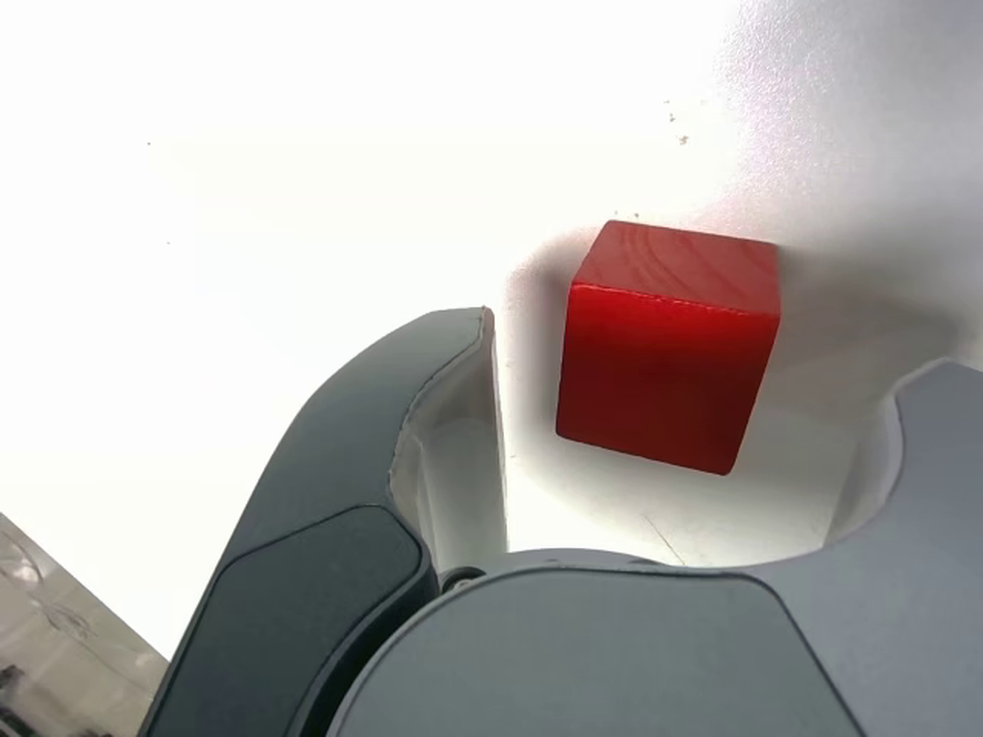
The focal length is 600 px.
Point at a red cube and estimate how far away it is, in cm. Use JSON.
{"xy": [673, 310], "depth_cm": 11.7}
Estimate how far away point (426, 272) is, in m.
0.177
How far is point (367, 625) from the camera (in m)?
0.063
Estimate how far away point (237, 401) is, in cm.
24.1
